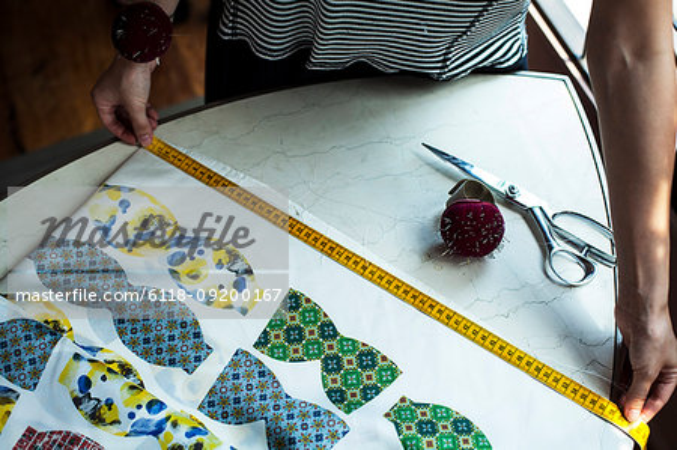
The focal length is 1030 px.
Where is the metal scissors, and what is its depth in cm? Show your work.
Location: (546, 226)
Edge pixels: (423, 145), (611, 267)
Size in the image = √((611 - 423)² + (267 - 145)²) = 224 px
True size ≈ 21.5 cm
Depth = focal length · true size / size in the image = 1030 · 21.5 / 224 = 98.9 cm
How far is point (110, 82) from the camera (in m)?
1.017
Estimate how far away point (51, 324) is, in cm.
91.0
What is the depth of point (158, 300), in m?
0.940
